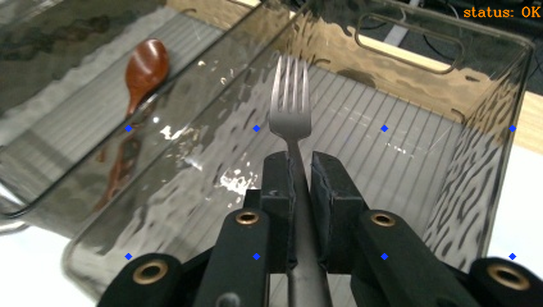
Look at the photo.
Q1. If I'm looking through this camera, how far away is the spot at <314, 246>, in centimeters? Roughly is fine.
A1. 8 cm.

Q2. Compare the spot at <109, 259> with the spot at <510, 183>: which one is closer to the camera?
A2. The spot at <109, 259>.

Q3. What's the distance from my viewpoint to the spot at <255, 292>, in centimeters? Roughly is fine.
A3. 5 cm.

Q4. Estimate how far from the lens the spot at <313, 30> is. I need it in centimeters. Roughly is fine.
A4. 25 cm.

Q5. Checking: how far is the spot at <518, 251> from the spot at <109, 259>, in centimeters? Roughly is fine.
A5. 25 cm.

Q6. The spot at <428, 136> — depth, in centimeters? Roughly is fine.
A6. 23 cm.

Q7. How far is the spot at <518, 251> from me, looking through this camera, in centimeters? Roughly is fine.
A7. 18 cm.

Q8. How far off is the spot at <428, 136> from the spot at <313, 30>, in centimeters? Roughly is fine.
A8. 14 cm.

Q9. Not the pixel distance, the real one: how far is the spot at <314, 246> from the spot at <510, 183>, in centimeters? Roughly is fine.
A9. 21 cm.

